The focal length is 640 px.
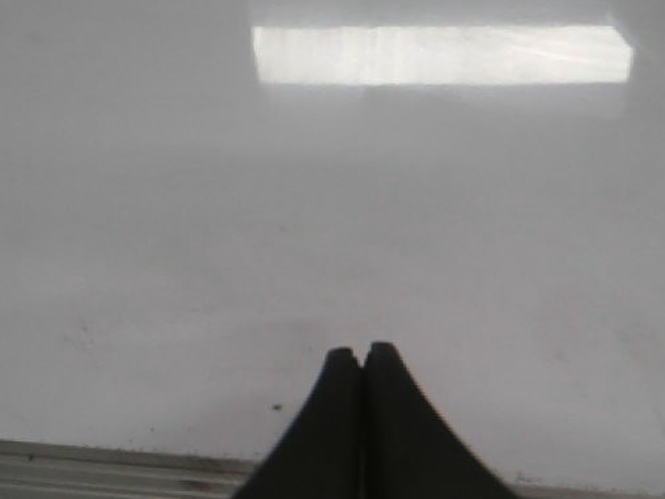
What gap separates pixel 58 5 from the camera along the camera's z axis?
0.18m

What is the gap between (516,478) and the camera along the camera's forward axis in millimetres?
150

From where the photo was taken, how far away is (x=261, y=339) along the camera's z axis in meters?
0.16

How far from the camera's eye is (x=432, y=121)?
0.537 ft

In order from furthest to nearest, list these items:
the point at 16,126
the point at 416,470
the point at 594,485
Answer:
the point at 16,126
the point at 594,485
the point at 416,470

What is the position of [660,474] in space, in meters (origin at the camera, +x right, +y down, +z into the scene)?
(0.075, 0.051, 0.147)

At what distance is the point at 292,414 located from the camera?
15.9 cm

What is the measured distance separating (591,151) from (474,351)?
0.194 ft

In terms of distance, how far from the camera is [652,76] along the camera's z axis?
16.1 centimetres

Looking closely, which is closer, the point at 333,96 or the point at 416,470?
the point at 416,470

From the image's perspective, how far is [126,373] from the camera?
0.17 m

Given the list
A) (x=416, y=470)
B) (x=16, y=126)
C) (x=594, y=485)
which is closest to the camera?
(x=416, y=470)

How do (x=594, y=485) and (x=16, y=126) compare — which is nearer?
(x=594, y=485)

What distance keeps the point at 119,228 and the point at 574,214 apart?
0.380 ft

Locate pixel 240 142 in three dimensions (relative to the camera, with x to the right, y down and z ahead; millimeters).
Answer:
(-24, -28, 167)

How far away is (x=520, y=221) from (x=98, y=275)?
108 mm

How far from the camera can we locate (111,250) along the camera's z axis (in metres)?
0.17

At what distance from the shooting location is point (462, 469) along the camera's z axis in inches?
3.00

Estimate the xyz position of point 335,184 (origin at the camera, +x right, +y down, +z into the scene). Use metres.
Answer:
(0.001, -0.017, 0.164)

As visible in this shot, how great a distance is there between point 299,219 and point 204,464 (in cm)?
6.3

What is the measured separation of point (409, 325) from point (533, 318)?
3.1 cm

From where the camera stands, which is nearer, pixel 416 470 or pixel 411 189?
pixel 416 470

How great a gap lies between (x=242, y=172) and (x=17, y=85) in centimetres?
6.5
